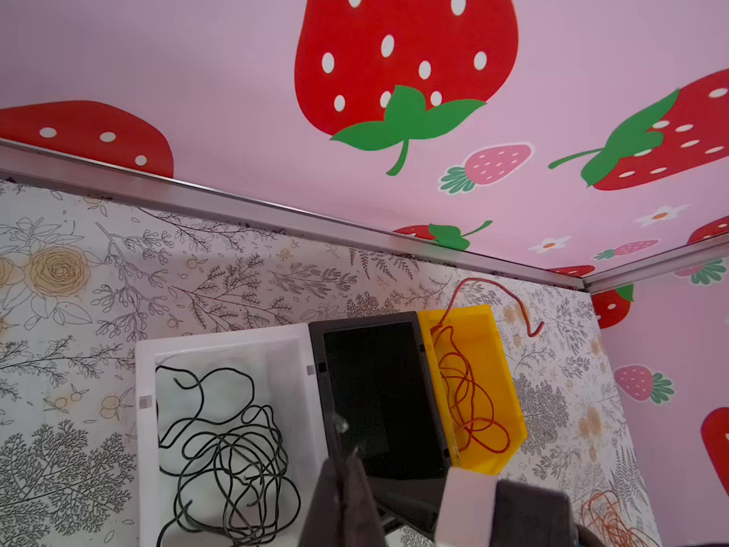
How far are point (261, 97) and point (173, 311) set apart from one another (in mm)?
185

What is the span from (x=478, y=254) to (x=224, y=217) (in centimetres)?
42.4

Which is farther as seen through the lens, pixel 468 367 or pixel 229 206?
pixel 468 367

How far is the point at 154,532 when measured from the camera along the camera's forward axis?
18.5 centimetres

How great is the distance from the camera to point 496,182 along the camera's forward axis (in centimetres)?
42.3

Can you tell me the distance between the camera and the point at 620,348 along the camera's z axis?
0.764m

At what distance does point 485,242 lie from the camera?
1.887ft

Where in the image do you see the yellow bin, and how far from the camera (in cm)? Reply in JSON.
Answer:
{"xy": [499, 381], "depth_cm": 40.4}

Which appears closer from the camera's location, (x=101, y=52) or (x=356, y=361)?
(x=101, y=52)

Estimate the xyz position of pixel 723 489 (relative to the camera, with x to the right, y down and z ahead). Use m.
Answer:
(0.603, 0.339, 0.618)

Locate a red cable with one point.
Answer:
[467, 397]

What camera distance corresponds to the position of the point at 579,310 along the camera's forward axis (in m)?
0.711

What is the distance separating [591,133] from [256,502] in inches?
17.68

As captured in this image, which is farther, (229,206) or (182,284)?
(229,206)

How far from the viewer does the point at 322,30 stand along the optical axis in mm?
233

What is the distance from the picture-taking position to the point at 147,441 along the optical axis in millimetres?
195

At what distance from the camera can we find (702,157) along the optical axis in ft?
1.385

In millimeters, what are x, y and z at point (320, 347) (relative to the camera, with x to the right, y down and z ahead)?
(-37, 56, 276)

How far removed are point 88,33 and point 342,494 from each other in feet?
0.950
